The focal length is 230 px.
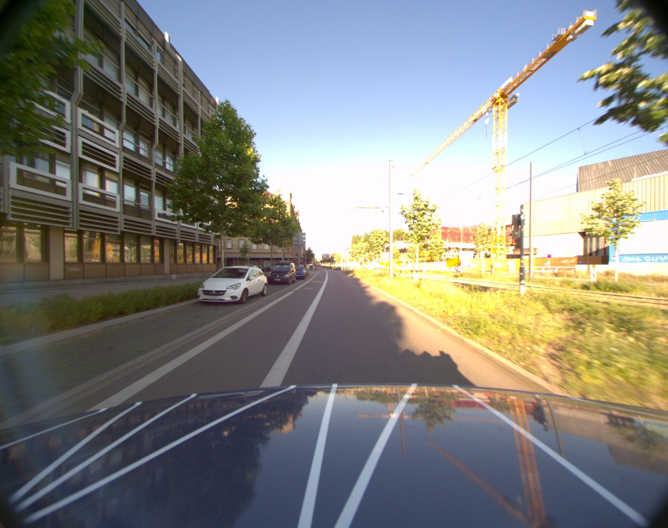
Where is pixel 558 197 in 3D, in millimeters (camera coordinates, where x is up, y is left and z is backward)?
(16166, -52011, -54647)

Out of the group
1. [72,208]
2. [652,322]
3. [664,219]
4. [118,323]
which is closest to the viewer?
[652,322]

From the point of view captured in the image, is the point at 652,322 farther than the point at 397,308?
No

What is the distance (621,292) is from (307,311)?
49.1 ft

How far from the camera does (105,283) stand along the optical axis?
49.2 ft

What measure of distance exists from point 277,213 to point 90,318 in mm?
18547

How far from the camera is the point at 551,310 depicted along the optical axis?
678 centimetres

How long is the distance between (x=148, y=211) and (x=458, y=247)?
64964 millimetres

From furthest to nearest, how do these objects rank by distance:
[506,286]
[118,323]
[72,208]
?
[506,286] > [72,208] > [118,323]

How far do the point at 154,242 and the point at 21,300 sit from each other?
10.9 metres

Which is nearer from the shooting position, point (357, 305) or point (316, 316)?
point (316, 316)

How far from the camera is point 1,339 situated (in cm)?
416

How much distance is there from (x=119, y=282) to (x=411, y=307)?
19.0 metres

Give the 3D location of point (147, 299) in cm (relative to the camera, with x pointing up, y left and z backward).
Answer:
(-103, 599, -747)

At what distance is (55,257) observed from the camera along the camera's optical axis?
1242 cm

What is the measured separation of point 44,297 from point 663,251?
5802cm

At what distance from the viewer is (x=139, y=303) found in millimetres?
7173

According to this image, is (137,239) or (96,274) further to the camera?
(137,239)

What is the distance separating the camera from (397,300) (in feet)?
32.2

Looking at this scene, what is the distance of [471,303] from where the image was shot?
8948 millimetres

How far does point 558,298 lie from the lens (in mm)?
7018

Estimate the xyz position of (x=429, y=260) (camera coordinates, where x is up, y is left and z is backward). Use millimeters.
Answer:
(1782, -25278, -62759)

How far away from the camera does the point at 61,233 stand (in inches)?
498
